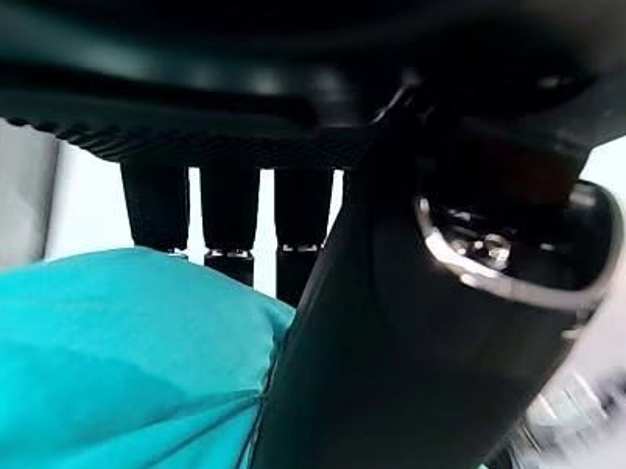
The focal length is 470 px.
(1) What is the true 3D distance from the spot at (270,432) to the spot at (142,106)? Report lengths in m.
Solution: 0.054 m
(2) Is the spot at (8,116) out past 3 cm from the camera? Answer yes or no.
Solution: yes
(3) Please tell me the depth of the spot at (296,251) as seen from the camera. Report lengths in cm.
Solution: 14.5 cm
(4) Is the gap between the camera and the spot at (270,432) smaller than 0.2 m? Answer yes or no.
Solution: yes
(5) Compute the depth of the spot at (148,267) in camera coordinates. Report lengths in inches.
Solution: 4.3 in
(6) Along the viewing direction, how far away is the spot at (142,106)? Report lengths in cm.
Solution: 5.8 cm
